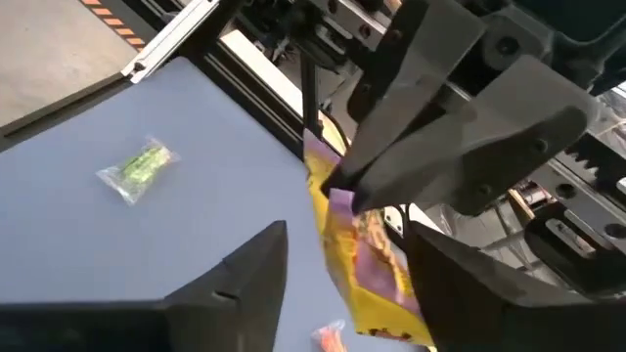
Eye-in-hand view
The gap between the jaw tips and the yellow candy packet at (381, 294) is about 1 in.
